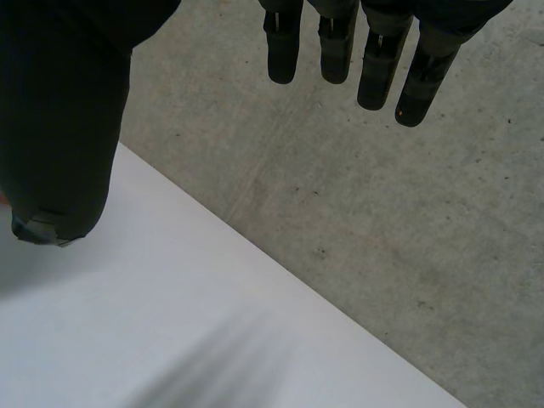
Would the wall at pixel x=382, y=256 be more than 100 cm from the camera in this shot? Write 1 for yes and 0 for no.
0
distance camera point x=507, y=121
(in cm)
approx. 54.3 cm
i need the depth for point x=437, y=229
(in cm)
approx. 59.4 cm
